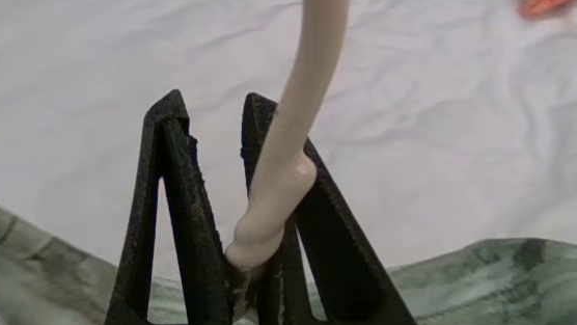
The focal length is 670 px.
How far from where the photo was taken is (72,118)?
64.8 centimetres

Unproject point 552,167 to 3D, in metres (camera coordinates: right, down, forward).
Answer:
(0.208, 0.003, 0.579)

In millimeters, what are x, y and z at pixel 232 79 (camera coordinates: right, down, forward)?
(-57, -82, 657)

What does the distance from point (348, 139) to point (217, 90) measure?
0.139 m

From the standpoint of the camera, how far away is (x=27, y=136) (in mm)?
643

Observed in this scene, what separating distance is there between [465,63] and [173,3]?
0.315m

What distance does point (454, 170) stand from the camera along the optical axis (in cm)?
58.0

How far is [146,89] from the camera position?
665 mm

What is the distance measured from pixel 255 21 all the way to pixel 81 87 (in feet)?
0.647

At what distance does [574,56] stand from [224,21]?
0.333 meters

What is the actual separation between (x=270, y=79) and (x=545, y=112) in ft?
0.794

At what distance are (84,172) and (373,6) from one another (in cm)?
33.7

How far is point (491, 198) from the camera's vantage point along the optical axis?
564mm

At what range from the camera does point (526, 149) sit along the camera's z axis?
0.590 metres

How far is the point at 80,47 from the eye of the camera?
713 millimetres

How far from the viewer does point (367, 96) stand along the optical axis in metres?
0.632

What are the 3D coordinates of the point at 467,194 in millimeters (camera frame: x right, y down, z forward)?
(139, 25, 566)

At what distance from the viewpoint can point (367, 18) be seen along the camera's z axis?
0.692m
